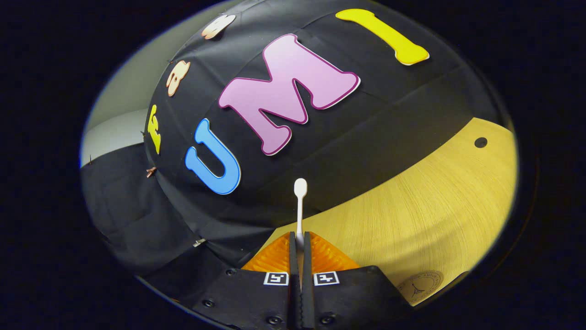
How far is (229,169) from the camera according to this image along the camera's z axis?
552 millimetres

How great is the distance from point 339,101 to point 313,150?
183 mm

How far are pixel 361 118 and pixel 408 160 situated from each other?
22.1 centimetres

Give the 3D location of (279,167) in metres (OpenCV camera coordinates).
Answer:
(-0.047, -0.007, 0.496)

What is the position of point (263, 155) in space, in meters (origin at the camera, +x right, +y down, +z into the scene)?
(-0.100, -0.052, 0.483)

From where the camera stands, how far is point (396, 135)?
0.34 m

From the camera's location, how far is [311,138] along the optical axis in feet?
1.36

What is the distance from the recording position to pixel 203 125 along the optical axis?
1.584 ft

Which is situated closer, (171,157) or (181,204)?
(171,157)

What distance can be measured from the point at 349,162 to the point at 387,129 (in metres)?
0.16

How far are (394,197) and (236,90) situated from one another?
0.61m

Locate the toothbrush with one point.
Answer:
[300, 206]

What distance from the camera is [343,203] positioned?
53.4cm

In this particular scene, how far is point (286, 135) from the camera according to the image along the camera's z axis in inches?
16.87

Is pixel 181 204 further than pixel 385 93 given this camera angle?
Yes

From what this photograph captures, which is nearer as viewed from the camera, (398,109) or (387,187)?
(398,109)

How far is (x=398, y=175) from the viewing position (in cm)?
39.9

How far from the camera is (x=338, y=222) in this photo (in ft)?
1.47
